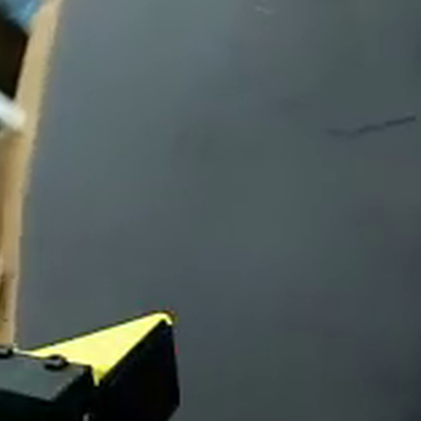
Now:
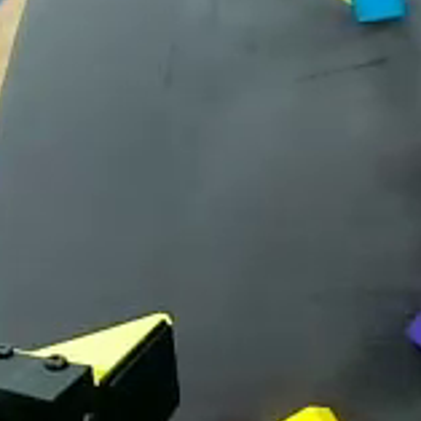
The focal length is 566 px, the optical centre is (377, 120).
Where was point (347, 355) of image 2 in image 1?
out of view
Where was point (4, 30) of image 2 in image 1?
[42, 41]
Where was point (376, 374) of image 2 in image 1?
out of view
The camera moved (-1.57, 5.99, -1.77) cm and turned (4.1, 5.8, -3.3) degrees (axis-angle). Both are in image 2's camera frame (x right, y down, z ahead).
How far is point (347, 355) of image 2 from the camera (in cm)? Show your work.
Match in image 1: out of view, so can't triangulate
Depth by eye ≈ 26.6 cm
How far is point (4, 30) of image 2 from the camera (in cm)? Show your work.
Match in image 1: (42, 41)
Lens distortion: too large to triangulate
Depth by eye ≈ 169.4 cm
